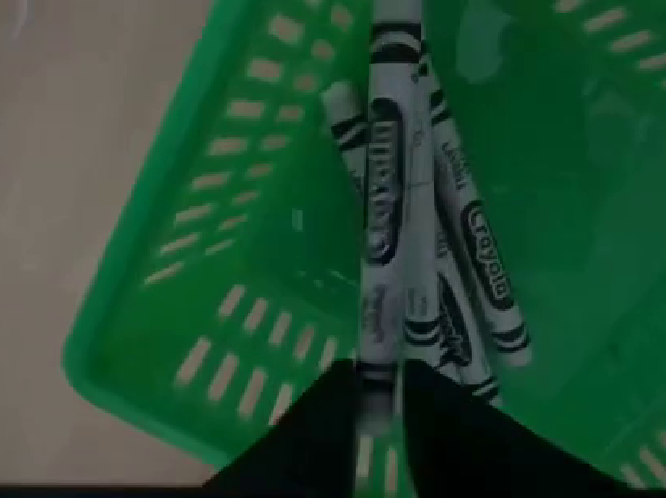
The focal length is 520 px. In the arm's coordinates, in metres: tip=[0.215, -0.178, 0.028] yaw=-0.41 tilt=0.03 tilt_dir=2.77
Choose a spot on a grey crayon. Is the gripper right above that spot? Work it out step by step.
Grey crayon: at (376, 210)
Where the gripper would land: (382, 385)
Gap right in the picture: about -0.002 m
Gap up in the picture: about 0.037 m
Picture right, in the arm's axes = (cos(yaw), sin(yaw)) = (cos(-0.41), sin(-0.41)) = (0.917, -0.399)
Picture up, in the arm's axes = (-sin(yaw), cos(yaw)) = (0.399, 0.917)
Move = gap right * picture right + gap up * picture up = -0.002 * (0.917, -0.399) + 0.037 * (0.399, 0.917) = (0.013, 0.035) m
New position = tip + move = (0.215, -0.178) + (0.013, 0.035) = (0.228, -0.143) m
Length of the move = sqrt(0.013^2 + 0.035^2) = 0.037 m
Lined up (within 0.02 m)? 0.037 >= 0.02, so no
